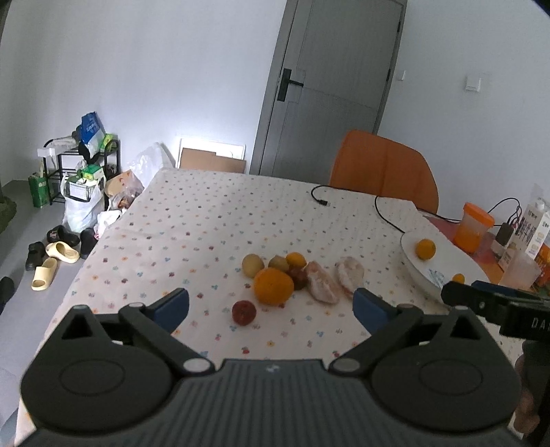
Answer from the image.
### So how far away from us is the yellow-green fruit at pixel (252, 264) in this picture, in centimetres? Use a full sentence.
The range from the camera to the yellow-green fruit at pixel (252, 264) is 29.5 cm.

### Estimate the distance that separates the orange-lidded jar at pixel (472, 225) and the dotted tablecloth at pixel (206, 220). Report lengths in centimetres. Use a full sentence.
The estimated distance from the dotted tablecloth at pixel (206, 220) to the orange-lidded jar at pixel (472, 225) is 61.3 cm.

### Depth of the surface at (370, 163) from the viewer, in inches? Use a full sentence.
The surface at (370, 163) is at a depth of 32.4 in.

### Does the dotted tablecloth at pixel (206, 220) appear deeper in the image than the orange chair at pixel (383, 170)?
No

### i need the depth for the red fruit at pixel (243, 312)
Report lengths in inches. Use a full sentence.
The red fruit at pixel (243, 312) appears at a camera distance of 9.1 in.

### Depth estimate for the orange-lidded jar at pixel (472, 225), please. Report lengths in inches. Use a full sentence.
From the viewpoint of this photo, the orange-lidded jar at pixel (472, 225) is 19.6 in away.

